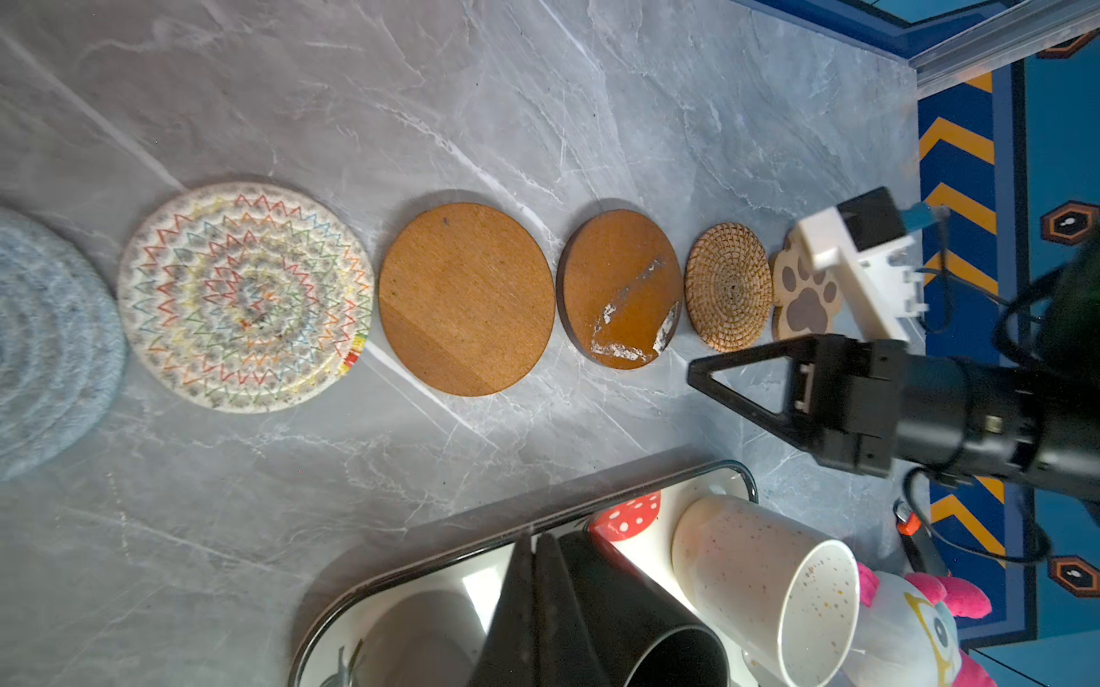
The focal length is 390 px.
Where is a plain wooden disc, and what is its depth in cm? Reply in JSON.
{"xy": [467, 298], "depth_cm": 23.1}
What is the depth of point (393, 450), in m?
0.23
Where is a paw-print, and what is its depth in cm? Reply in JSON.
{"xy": [804, 304], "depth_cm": 38.3}
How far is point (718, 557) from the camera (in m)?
0.27
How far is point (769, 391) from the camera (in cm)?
37.3
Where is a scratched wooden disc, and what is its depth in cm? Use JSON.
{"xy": [619, 288], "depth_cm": 27.9}
